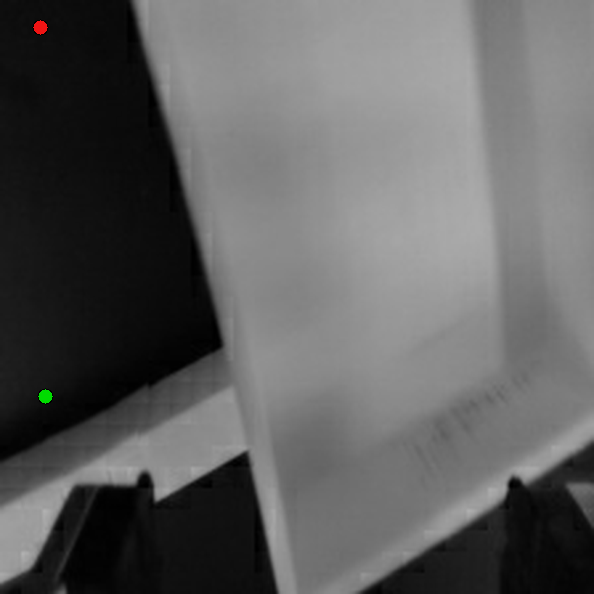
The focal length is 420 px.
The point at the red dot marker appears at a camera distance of 17.9 centimetres.
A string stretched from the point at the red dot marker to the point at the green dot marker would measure 9.6 centimetres.
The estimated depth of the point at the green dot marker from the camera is 20.3 centimetres.
